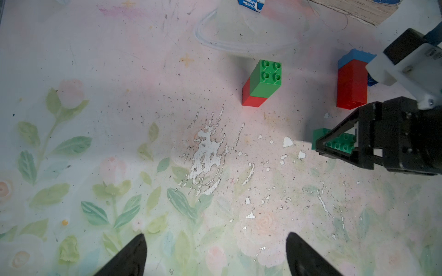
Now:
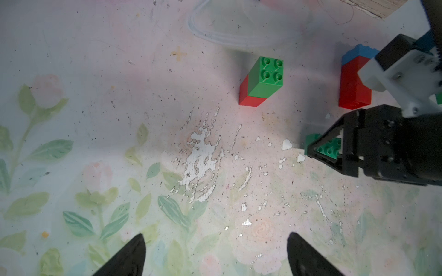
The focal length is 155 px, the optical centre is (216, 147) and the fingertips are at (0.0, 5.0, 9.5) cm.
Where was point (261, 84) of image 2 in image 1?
[261, 84]
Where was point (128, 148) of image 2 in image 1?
[141, 144]
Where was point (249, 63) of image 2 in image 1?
[251, 67]
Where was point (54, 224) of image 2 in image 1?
[73, 213]
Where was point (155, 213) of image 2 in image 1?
[164, 204]
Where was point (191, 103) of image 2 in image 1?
[198, 103]
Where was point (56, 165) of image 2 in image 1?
[76, 159]
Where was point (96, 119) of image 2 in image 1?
[113, 118]
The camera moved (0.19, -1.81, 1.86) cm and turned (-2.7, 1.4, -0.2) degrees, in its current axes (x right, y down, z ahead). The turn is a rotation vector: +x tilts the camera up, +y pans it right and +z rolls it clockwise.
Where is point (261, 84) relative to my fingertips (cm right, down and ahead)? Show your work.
In image 1: (261, 84)
Lens distortion: small
Without the rotation = (261, 84) rotated by (2.7, -1.4, 0.2) degrees = (258, 76)
Shift in y = 76 - 84 = -8 px, too small to triangulate
Depth ≈ 19.2 cm
Right of the camera ≈ 5.6 cm
Down from the camera ≈ -7.3 cm
Offset = (right, down, depth) - fingertips = (5.6, -7.3, 19.2) - (0.0, 5.0, 9.5) = (5.6, -12.3, 9.7) cm
If I closed now, would that point be between the fingertips? no
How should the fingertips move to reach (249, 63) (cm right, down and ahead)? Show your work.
In image 1: (251, 67)
Lens distortion: small
Without the rotation = (251, 67) rotated by (2.7, -1.4, 0.2) degrees = (248, 58)
Shift in y = 58 - 63 = -5 px, too small to triangulate
Depth ≈ 27.0 cm
Right of the camera ≈ 5.8 cm
Down from the camera ≈ -13.7 cm
Offset = (right, down, depth) - fingertips = (5.8, -13.7, 27.0) - (0.0, 5.0, 9.5) = (5.8, -18.7, 17.5) cm
If I closed now, would that point be between the fingertips? no
